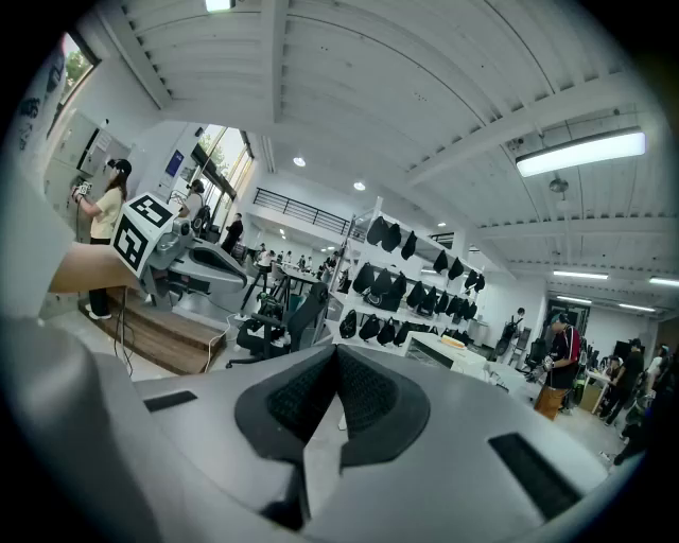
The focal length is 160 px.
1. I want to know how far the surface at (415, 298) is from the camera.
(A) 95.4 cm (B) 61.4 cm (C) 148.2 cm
C
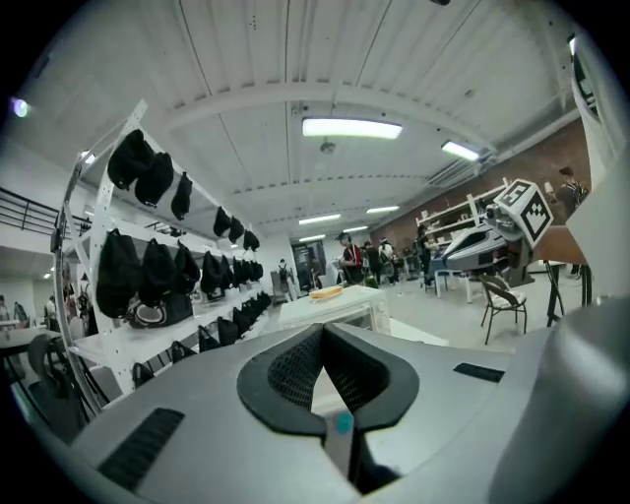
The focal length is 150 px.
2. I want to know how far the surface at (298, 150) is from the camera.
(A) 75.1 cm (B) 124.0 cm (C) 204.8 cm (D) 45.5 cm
C
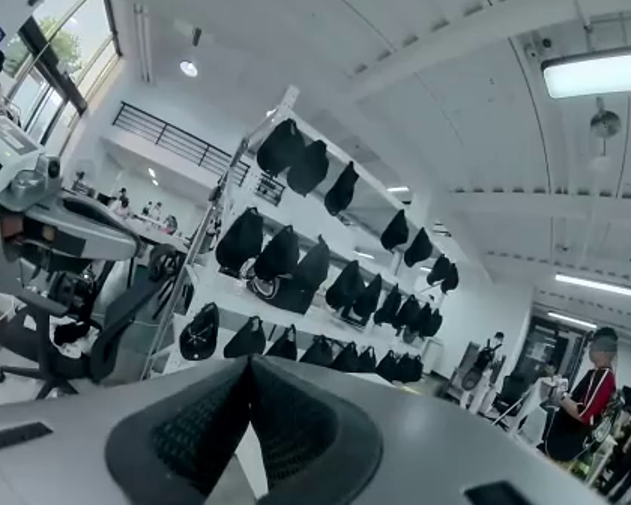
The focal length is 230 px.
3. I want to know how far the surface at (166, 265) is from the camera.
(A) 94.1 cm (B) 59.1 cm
A
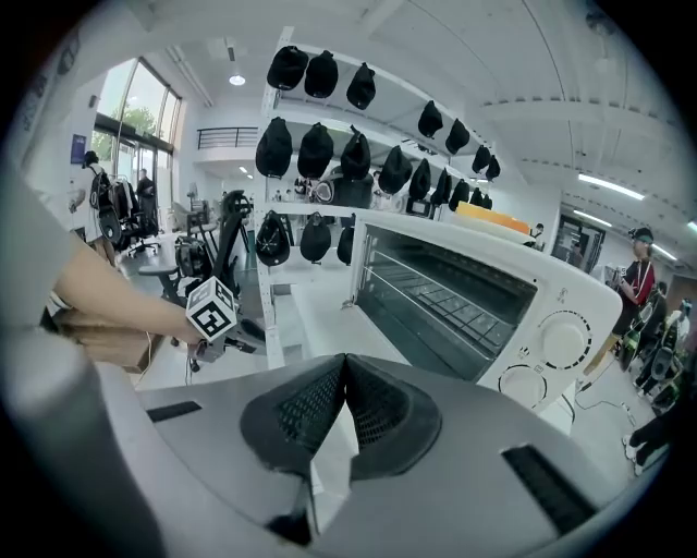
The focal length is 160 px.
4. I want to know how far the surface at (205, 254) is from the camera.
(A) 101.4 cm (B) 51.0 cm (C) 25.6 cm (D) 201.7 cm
A
